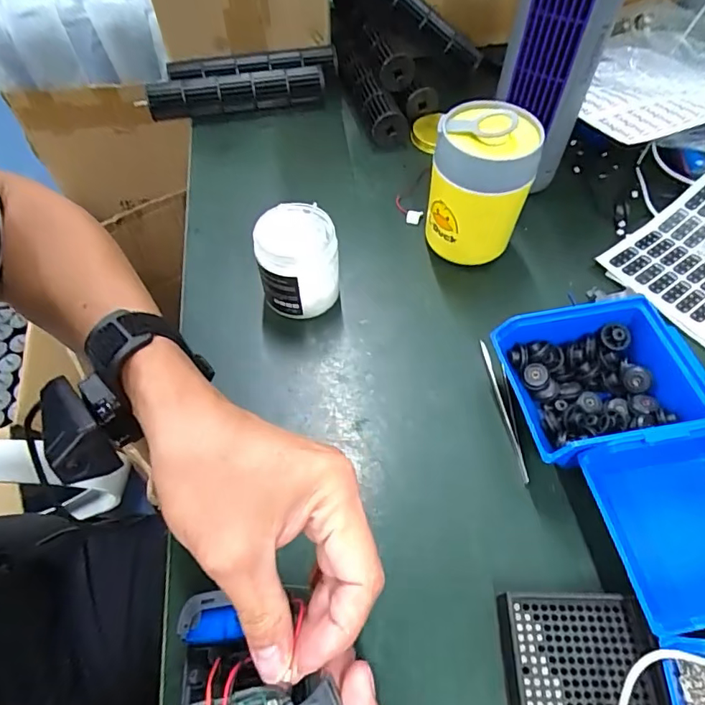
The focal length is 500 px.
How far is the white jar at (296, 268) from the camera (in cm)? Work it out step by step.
Opposite edges: (296, 202), (296, 319)
Real size ≈ 11.0 cm
Size in the image = 319 - 202 = 117 px
Distance = focal length · real size / size in the image = 500 · 11.0 / 117 = 47.0 cm
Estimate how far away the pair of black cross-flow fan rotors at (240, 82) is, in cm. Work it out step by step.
Opposite edges: (145, 94), (336, 72)
Real size ≈ 25.4 cm
Size in the image = √((336 - 145)² + (94 - 72)²) = 192 px
Distance = focal length · real size / size in the image = 500 · 25.4 / 192 = 66.1 cm
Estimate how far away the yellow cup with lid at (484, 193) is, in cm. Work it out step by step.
Opposite edges: (494, 99), (467, 266)
Real size ≈ 16.5 cm
Size in the image = √((494 - 467)² + (266 - 99)²) = 169 px
Distance = focal length · real size / size in the image = 500 · 16.5 / 169 = 48.8 cm
